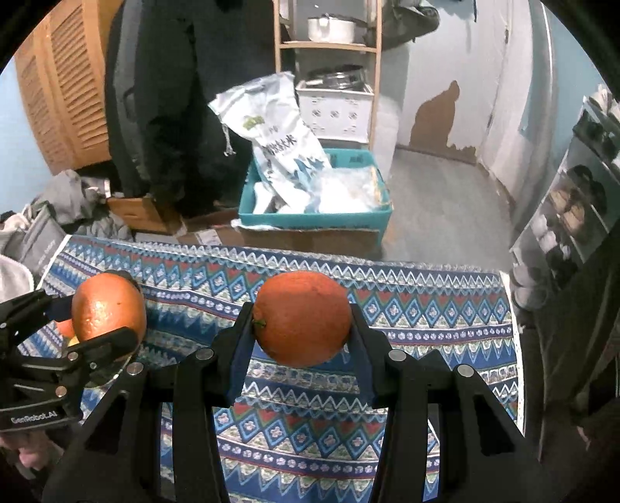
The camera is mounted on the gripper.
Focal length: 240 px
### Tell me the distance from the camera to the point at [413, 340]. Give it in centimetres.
Close to 32.5 cm.

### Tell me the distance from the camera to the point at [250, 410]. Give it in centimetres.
Close to 26.8 cm.

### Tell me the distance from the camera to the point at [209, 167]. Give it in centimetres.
Close to 63.6 cm.

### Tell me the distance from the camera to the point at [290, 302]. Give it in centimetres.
Close to 9.4 cm.

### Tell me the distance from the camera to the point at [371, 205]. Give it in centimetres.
Close to 52.1 cm.

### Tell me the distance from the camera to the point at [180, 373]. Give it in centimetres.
Close to 6.4 cm.

